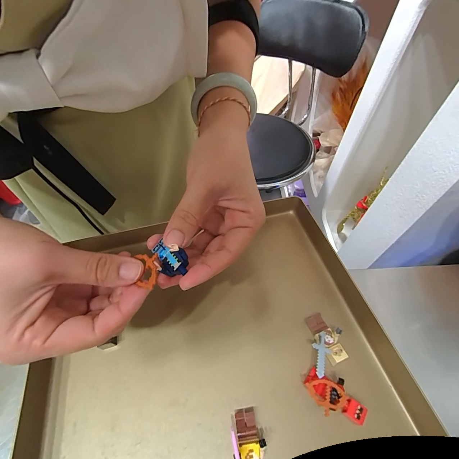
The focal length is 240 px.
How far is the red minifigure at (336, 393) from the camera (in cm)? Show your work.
Edge pixels: (313, 366), (361, 425)
Real size: about 6.0 cm
Apparent size = sqrt((361 - 313)^2 + (425 - 366)^2) = 76 px
Depth = focal length * real size / apparent size = 240 * 6.0 / 76 = 18.9 cm
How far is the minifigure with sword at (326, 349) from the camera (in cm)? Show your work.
Edge pixels: (312, 313), (325, 375)
Real size: about 5.5 cm
Apparent size = sqrt((325 - 312)^2 + (375 - 313)^2) = 63 px
Depth = focal length * real size / apparent size = 240 * 5.5 / 63 = 21.0 cm
